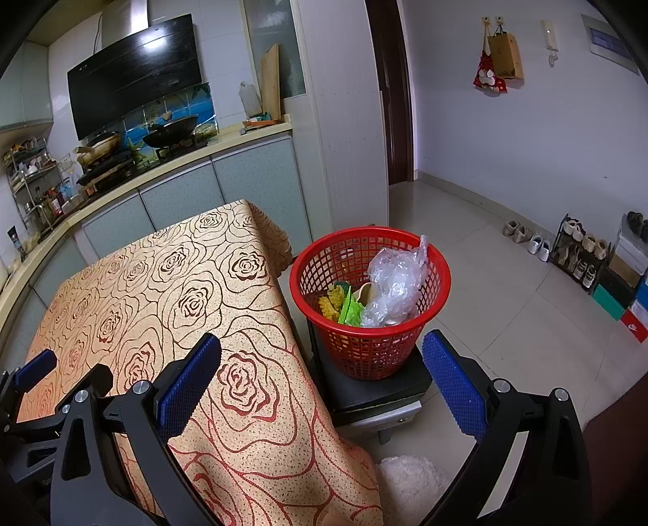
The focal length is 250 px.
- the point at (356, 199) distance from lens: 1.1 m.
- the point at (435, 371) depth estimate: 0.1 m.
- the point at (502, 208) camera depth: 1.5 m.
